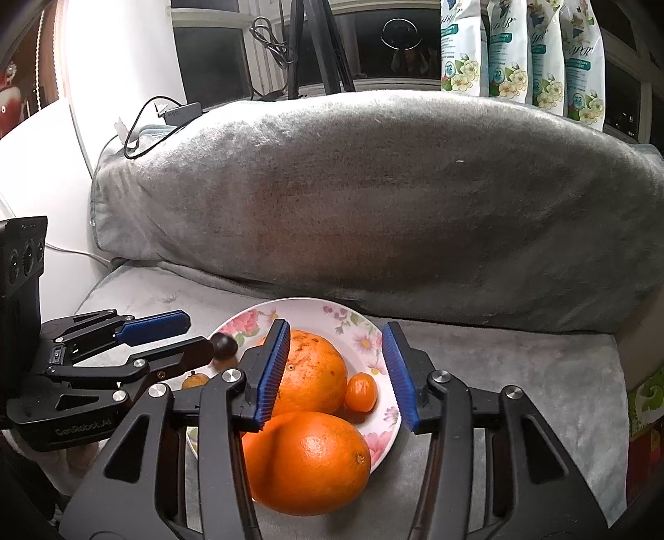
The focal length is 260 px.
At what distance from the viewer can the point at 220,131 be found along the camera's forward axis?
0.176 meters

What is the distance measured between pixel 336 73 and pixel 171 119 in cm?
25.2

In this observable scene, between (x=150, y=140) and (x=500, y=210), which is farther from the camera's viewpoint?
(x=150, y=140)

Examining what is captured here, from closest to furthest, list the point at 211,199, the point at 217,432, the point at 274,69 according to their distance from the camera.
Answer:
the point at 217,432, the point at 211,199, the point at 274,69

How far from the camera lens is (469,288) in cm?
19.4

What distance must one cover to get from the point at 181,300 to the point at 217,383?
28.6cm

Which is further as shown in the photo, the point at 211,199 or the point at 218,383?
the point at 211,199

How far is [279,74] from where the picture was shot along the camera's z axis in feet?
2.547

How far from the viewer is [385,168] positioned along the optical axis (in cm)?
15.2

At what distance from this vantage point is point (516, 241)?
0.152 m

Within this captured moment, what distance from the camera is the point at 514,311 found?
187mm

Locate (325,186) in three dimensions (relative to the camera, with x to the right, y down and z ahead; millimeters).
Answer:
(-6, -52, 171)

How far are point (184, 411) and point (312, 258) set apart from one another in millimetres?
168

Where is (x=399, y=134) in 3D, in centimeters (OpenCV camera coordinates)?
(4.0, -7.7, 13.7)

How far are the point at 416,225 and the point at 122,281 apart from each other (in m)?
0.485

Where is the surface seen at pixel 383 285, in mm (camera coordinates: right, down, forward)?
(44, 21, 222)

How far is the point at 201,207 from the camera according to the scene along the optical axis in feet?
0.713

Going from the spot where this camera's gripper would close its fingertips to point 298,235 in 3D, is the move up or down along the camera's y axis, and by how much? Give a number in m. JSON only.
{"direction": "up", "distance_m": 0.058}

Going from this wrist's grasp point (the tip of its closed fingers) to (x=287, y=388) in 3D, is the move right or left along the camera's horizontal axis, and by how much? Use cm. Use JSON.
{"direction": "left", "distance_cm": 3.0}

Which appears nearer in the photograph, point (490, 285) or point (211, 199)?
point (490, 285)

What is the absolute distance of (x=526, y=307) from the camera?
7.07 inches

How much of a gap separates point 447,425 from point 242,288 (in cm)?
28.5

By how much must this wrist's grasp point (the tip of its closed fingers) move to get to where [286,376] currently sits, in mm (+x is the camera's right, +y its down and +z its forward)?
(-31, 35, 17)

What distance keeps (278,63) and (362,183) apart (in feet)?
0.712

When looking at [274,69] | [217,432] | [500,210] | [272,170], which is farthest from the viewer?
[274,69]

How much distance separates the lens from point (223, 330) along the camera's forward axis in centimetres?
21.8

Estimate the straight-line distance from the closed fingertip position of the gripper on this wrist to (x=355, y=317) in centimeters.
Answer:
8.6
